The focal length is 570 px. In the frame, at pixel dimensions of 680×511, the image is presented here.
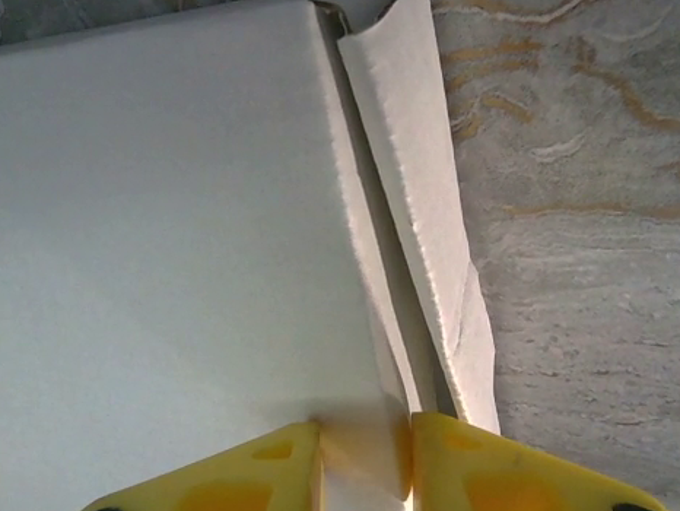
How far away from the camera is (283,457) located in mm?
79

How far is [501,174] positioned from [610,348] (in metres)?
0.045

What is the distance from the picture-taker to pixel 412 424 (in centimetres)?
8.9

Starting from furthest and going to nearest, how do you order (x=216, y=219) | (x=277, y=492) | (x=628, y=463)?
(x=628, y=463)
(x=216, y=219)
(x=277, y=492)

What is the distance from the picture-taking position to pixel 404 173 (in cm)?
8.3

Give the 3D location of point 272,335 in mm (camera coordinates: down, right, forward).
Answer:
(13, -11, 96)

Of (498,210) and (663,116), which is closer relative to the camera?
(663,116)

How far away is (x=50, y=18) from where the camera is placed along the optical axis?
0.380ft

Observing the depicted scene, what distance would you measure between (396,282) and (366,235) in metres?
0.010

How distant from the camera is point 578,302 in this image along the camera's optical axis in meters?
0.109

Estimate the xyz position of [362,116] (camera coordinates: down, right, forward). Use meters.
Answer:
(-0.019, 0.003, 0.077)

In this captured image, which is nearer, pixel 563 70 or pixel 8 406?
pixel 563 70

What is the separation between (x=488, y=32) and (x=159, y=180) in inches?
2.22

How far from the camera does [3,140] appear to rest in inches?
4.01

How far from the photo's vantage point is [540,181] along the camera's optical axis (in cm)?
9.6

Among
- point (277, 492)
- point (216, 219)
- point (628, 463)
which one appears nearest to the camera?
point (277, 492)

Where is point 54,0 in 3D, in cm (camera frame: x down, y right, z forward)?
(-5.1, -5.7, 11.3)

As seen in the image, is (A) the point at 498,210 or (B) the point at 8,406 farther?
(B) the point at 8,406

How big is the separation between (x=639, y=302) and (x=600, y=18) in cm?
5.4

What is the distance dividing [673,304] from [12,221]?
126 millimetres

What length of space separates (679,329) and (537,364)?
0.099ft

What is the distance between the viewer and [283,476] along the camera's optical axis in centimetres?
7.3

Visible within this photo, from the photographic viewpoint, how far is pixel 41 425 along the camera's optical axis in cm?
15.0
